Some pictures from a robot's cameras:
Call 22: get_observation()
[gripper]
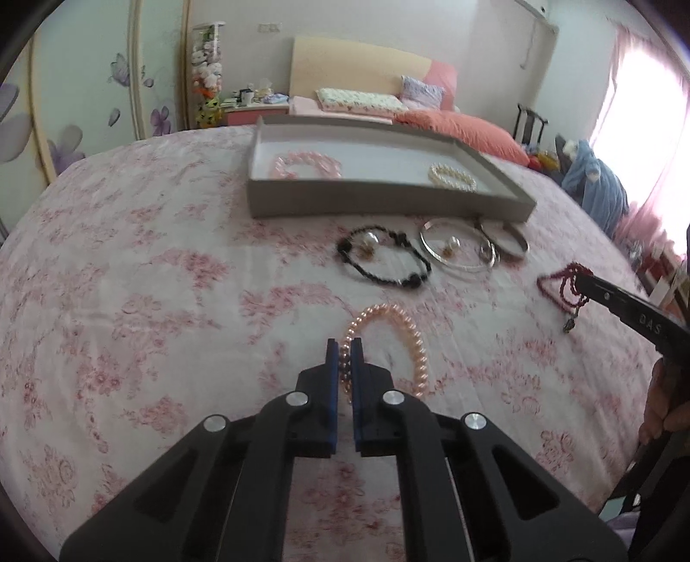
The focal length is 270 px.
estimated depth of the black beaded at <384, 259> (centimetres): 18.9
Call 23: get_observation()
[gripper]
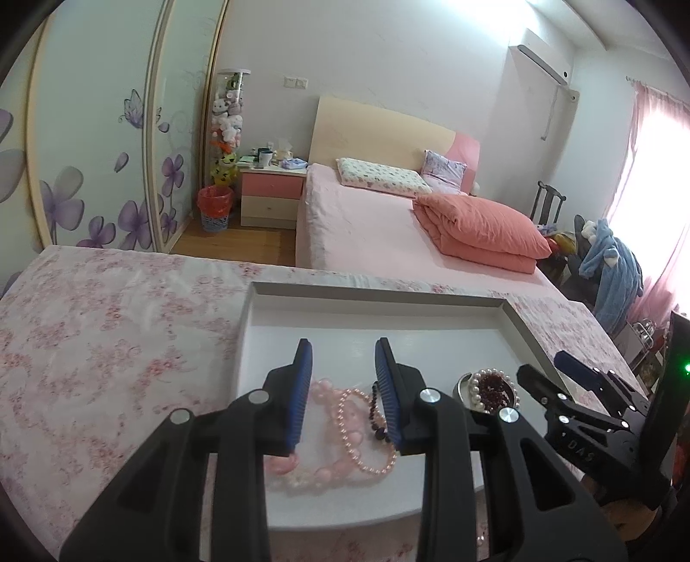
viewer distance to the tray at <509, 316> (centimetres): 30.6
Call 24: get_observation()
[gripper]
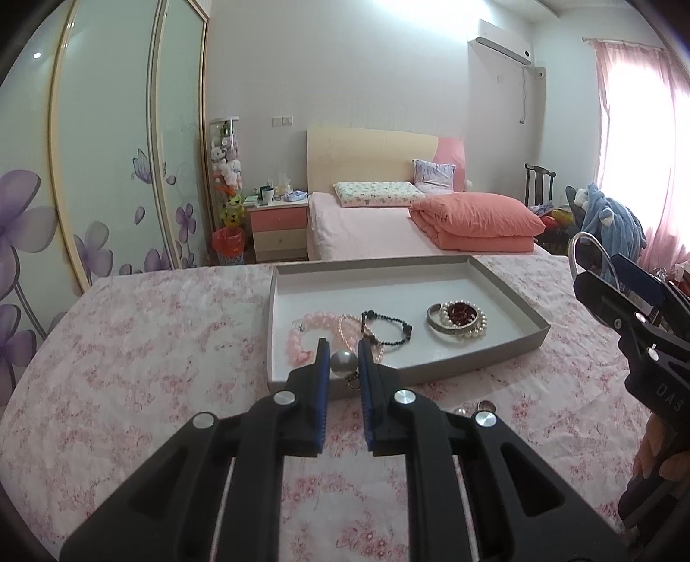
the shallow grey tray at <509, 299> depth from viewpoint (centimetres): 33.0
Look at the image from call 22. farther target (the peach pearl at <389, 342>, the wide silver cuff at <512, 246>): wide silver cuff
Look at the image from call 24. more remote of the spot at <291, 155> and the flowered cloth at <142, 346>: spot at <291, 155>
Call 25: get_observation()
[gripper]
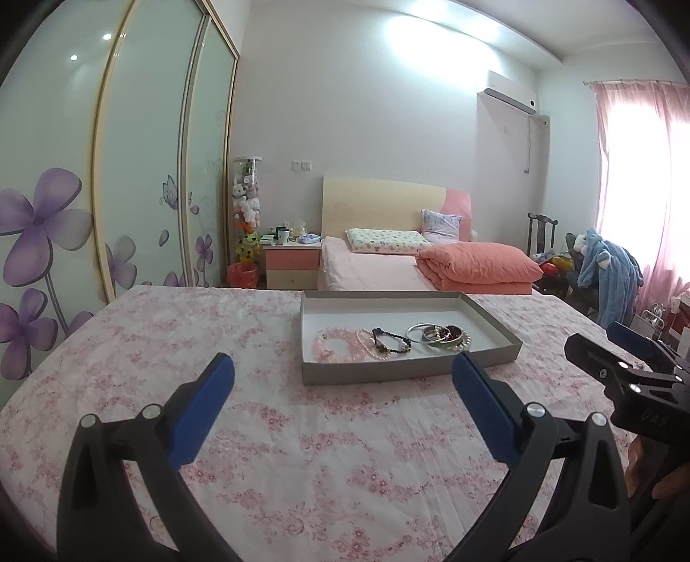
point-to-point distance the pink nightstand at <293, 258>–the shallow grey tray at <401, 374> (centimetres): 187.4
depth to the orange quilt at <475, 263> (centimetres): 130.6
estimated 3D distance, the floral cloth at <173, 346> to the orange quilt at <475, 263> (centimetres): 138.5
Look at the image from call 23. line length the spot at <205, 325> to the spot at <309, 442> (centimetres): 14.7
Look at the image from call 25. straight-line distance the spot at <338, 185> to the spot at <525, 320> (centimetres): 202.8
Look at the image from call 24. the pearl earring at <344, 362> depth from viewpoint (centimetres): 11.7
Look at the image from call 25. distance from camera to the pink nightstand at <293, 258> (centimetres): 209.4
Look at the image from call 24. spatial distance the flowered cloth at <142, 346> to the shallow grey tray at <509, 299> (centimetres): 50.3
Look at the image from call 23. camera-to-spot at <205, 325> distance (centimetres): 22.9
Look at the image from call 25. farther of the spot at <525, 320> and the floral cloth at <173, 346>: spot at <525, 320>
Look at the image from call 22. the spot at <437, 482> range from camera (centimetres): 4.1
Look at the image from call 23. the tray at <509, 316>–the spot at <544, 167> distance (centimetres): 310.7
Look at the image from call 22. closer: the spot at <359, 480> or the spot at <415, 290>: spot at <359, 480>
